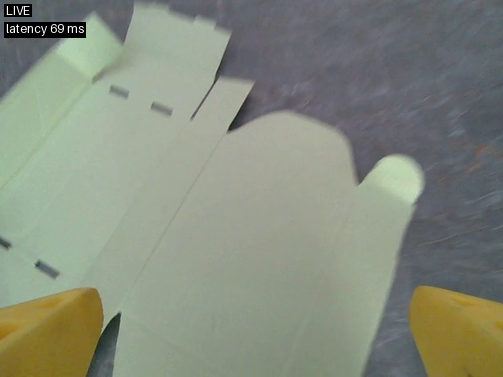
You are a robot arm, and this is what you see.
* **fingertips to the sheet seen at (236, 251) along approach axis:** 9.5 centimeters
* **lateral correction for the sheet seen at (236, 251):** 1.3 centimeters left
